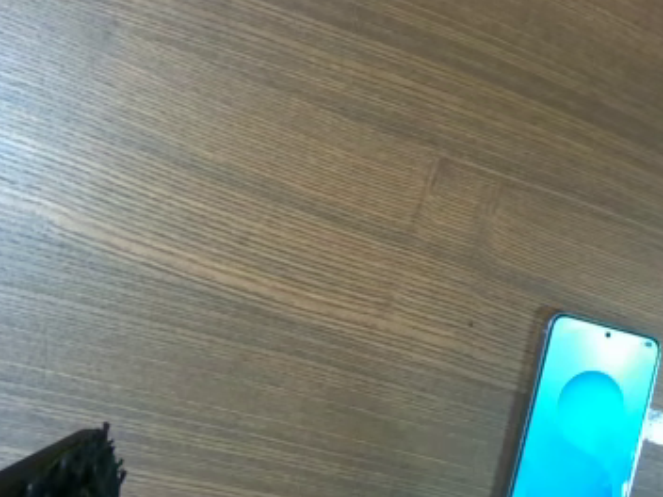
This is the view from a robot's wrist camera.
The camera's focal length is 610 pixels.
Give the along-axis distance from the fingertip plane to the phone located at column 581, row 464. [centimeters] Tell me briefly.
I'd say 17.4 cm.

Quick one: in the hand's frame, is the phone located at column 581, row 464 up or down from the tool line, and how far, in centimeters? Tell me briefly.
Move the gripper 17.5 cm down.

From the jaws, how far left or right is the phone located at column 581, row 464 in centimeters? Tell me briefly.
Looks like 9.1 cm to the right.

